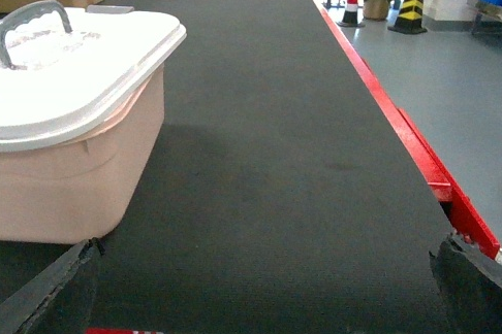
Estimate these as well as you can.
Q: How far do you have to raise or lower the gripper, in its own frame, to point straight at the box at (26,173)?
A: 4.5 in down
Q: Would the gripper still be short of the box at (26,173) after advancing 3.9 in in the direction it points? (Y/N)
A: Y
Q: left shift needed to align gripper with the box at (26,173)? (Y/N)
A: Y
